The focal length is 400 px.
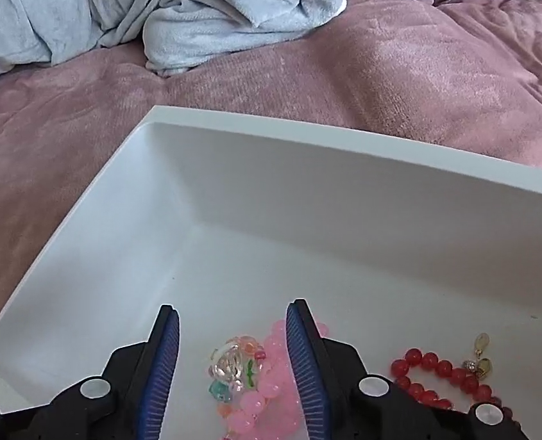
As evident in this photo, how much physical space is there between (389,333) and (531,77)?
16.76 inches

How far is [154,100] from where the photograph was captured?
1.336 feet

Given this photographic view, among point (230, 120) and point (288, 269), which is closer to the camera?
point (230, 120)

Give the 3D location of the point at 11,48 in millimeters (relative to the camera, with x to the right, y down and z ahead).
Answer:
(-393, -268, 468)

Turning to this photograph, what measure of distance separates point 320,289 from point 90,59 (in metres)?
0.500

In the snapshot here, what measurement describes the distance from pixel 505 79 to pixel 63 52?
0.614 metres

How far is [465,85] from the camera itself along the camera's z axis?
325mm

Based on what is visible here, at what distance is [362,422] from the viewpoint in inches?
2.80

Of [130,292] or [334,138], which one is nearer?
[334,138]

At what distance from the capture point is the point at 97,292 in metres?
0.202

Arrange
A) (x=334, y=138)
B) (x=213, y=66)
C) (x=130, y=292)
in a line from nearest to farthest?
(x=334, y=138), (x=130, y=292), (x=213, y=66)

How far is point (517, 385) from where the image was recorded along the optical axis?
0.179m

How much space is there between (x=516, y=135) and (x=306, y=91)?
0.197 metres

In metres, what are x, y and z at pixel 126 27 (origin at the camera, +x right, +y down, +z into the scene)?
(-0.205, -0.282, 0.496)

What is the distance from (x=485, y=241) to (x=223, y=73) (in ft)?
1.071

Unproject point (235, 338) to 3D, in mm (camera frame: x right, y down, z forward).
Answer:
(-20, 71, 229)

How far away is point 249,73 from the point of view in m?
0.392

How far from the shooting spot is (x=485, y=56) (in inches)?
14.83

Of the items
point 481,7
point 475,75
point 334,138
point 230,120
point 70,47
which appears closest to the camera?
point 334,138

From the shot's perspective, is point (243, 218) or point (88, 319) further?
point (243, 218)

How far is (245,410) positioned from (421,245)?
0.427 feet

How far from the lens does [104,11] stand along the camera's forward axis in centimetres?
48.0

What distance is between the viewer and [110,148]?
0.365 meters
